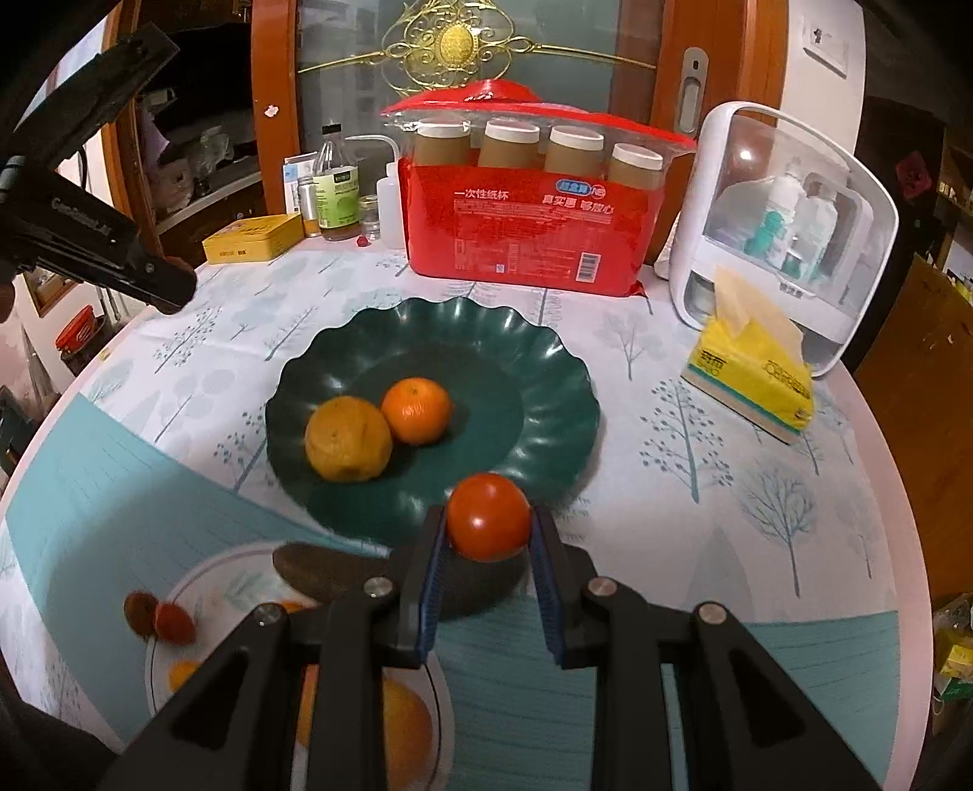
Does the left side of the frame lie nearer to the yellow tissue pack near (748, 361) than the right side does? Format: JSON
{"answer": "no"}
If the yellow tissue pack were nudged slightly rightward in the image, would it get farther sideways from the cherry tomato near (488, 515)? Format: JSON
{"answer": "yes"}
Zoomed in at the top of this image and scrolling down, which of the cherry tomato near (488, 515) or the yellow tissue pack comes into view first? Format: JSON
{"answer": "the yellow tissue pack"}
